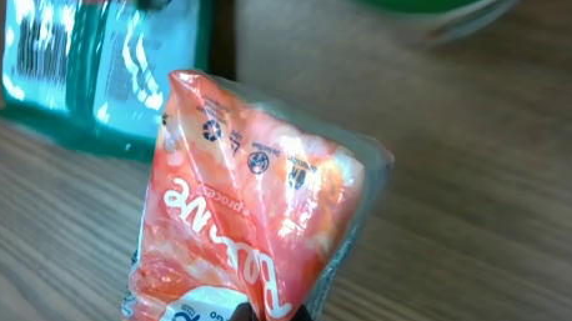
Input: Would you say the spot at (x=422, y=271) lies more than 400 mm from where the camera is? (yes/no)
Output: no
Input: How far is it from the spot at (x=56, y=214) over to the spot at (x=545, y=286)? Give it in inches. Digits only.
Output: 10.5
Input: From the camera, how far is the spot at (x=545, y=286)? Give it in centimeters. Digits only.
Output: 15.9
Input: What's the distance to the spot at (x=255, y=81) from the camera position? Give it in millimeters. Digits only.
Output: 190
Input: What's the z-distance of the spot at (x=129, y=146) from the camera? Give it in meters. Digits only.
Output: 0.204
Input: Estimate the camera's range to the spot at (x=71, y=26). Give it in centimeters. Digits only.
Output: 20.8
